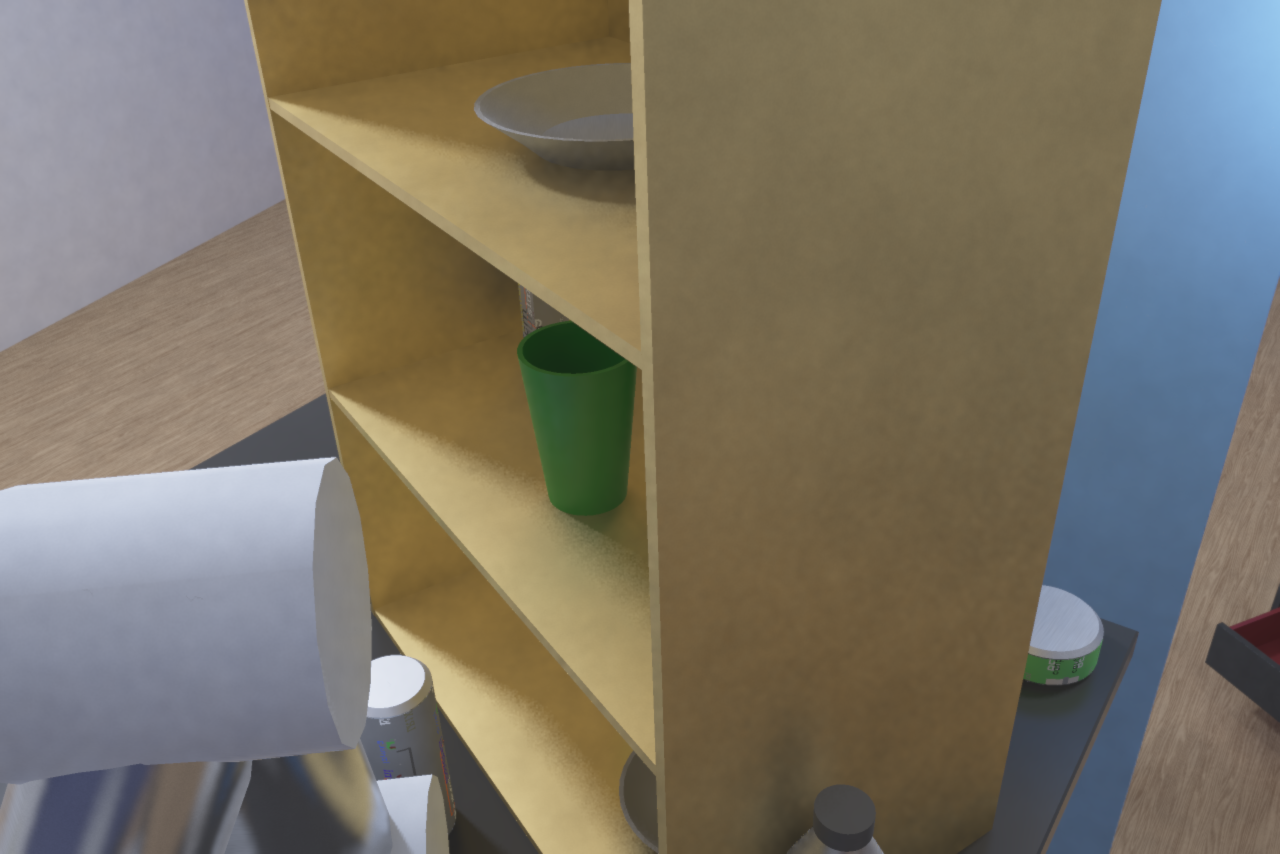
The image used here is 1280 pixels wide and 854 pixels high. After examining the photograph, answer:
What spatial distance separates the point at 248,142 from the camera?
13.470ft

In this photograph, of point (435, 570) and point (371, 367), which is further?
point (435, 570)

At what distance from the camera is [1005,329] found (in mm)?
500

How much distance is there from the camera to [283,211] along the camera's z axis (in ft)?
13.87

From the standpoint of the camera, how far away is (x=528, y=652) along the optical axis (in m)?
0.88

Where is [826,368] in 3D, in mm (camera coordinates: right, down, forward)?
(75, -23, 443)

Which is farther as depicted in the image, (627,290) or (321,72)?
(321,72)

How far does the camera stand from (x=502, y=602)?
93.5cm

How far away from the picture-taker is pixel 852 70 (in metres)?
0.38

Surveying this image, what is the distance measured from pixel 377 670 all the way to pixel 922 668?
330 millimetres

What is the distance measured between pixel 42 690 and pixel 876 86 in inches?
13.63

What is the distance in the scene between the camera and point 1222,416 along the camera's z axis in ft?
3.35

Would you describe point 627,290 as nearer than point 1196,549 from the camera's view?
Yes

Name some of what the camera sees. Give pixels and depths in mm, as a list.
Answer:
- cup (579, 416): 628 mm

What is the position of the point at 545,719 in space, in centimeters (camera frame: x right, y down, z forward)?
(-7.0, 21.7, 82.1)

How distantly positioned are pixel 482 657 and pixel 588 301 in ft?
1.69

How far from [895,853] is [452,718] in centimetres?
33.5

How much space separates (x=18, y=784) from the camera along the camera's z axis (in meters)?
0.39
